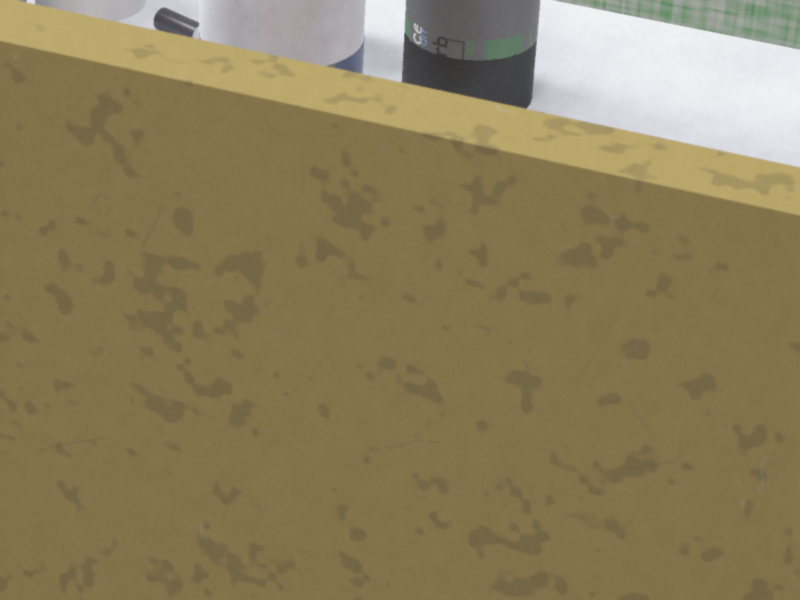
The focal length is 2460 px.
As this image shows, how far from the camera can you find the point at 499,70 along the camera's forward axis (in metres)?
1.38

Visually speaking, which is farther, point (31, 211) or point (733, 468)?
point (31, 211)

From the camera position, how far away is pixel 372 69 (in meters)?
1.44

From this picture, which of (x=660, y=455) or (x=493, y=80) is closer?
(x=660, y=455)

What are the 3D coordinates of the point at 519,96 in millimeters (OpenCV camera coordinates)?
(68, -115, 1396)

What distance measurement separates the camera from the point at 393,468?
565 mm

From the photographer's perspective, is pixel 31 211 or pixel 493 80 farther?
pixel 493 80

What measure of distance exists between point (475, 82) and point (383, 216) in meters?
0.85

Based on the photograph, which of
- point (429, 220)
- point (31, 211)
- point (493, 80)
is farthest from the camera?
point (493, 80)

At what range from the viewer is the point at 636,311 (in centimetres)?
52.1

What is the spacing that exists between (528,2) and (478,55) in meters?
0.04

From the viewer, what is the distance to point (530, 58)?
4.565 feet

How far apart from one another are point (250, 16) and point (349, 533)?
1.793ft

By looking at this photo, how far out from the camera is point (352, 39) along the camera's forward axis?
1.12 m

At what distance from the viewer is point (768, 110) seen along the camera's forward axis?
1.42 m

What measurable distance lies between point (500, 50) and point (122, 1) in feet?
0.82

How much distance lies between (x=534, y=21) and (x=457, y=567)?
0.84m

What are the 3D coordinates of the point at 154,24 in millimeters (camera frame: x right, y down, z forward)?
(-146, -164, 1466)

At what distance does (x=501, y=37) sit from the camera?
4.479ft

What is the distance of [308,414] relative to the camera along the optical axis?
0.57 metres

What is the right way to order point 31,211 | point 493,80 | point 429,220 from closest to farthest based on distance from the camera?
point 429,220 → point 31,211 → point 493,80

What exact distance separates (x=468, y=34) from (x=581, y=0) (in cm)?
31.8

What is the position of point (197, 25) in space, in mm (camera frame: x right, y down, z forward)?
(-119, -162, 1449)
